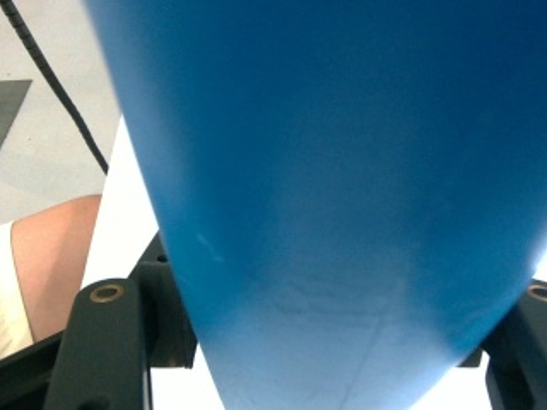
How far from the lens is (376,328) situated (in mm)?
62

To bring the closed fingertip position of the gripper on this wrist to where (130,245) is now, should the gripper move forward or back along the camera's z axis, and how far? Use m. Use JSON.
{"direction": "forward", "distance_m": 0.160}

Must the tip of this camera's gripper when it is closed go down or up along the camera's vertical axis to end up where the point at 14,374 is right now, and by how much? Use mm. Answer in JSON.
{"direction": "down", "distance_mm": 23}

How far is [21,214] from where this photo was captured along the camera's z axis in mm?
653

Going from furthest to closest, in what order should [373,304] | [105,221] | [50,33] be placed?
[50,33], [105,221], [373,304]

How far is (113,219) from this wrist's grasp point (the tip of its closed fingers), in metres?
0.22

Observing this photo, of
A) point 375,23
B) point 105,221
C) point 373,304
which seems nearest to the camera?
point 375,23

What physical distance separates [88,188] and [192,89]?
0.74 meters

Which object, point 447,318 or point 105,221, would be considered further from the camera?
point 105,221

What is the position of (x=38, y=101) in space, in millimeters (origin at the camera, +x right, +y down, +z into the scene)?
(-531, -234, 820)

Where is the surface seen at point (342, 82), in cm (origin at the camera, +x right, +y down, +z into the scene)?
(0.6, -1.1, 3.5)

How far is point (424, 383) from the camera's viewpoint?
0.266 feet

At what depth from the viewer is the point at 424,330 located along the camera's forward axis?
0.06m

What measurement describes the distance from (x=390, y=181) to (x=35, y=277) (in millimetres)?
366

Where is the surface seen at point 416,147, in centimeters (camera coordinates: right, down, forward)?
(1.5, -0.6, 3.9)

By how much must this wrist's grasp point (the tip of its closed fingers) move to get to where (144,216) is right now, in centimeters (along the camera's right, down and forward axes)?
(-10.7, 0.2, 17.6)

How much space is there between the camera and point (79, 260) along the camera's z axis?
1.089 ft

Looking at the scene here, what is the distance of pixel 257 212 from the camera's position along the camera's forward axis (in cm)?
4.7

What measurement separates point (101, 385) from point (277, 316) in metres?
0.03

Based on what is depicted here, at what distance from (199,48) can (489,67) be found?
2.6 cm

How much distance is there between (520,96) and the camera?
3.5 cm

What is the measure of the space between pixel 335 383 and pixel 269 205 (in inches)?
1.91

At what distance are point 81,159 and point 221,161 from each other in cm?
79.0

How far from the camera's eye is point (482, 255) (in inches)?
2.03

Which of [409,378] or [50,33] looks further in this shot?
[50,33]

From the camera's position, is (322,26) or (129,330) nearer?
(322,26)

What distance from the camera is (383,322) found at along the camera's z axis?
61mm
